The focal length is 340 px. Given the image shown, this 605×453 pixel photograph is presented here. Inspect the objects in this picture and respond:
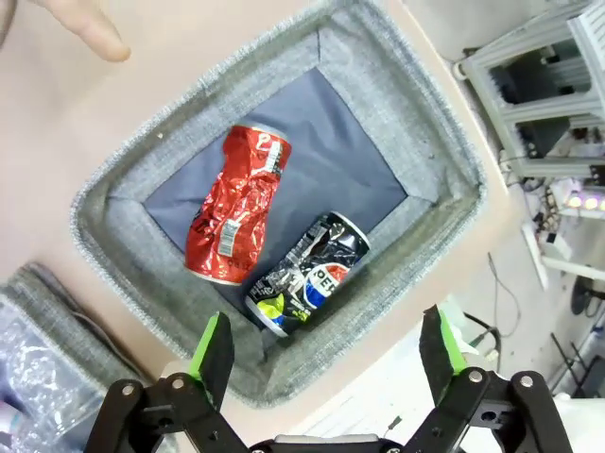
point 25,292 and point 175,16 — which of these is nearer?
point 25,292

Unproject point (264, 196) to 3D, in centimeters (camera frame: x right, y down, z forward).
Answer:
(-3.2, -2.6, 25.6)

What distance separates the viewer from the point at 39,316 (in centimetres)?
20.6

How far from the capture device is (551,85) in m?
1.222

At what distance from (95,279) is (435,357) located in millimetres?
289

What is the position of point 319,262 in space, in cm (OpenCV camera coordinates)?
(1.1, 2.6, 28.5)

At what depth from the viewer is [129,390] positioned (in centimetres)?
9.1

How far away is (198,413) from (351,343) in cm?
19.3

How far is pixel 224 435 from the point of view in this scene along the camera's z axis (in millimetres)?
77

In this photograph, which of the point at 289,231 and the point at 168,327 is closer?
the point at 168,327

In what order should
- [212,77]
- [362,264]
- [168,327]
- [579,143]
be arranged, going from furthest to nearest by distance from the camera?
[579,143], [362,264], [168,327], [212,77]

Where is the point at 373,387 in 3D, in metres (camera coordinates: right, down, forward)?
(0.115, 0.265, 0.536)

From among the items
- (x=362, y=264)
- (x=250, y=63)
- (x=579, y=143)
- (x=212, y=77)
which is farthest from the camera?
(x=579, y=143)

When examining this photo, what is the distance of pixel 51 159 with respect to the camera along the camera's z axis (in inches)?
9.71

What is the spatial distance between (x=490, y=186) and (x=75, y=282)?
476mm

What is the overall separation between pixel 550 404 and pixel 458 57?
1600 mm

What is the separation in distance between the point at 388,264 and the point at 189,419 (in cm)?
25.6

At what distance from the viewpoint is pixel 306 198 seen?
0.314 metres

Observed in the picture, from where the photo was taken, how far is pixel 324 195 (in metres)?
0.319

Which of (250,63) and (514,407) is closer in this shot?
(514,407)

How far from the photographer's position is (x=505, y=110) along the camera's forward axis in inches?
48.15

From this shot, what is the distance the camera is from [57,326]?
219mm

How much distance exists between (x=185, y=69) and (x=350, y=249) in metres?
0.218
